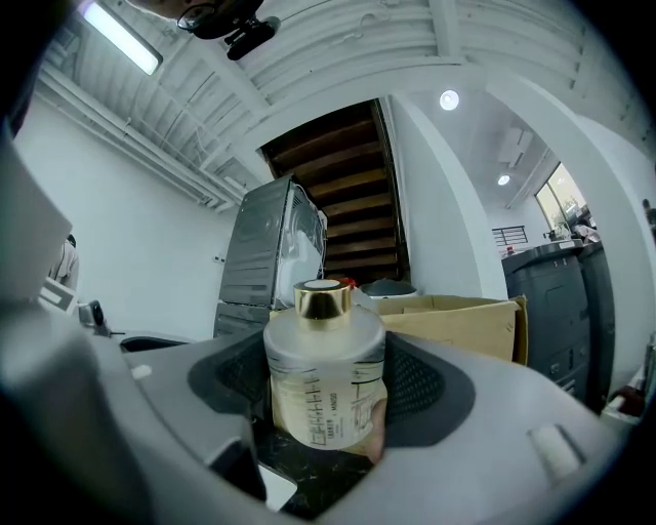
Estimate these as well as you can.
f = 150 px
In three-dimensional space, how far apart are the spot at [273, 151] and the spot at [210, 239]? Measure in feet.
5.4 feet
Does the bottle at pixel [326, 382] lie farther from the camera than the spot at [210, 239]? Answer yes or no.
no
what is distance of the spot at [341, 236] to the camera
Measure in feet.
6.7 feet
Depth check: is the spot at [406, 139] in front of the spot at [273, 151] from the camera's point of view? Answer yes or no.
yes
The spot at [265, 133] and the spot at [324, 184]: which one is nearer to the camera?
the spot at [265, 133]
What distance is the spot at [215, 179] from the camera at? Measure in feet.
5.2 feet
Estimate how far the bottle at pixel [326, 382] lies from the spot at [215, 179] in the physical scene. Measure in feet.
7.6 feet
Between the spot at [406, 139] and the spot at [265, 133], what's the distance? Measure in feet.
4.1 feet
